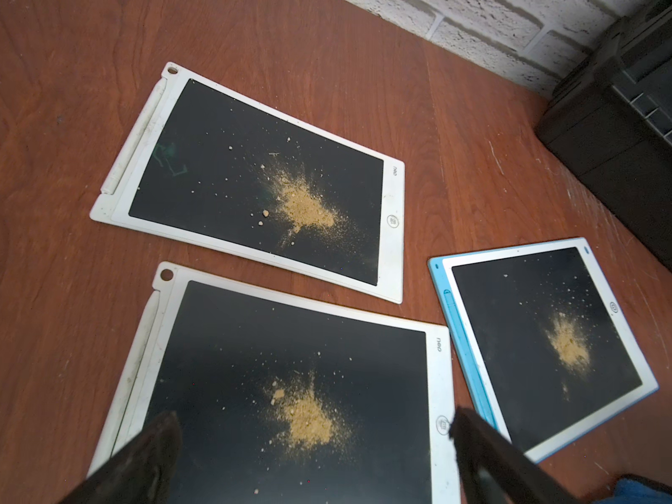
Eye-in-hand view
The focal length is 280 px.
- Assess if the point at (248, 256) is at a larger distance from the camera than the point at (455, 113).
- nope
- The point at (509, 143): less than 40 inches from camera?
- yep
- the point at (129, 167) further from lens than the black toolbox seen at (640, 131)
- nope
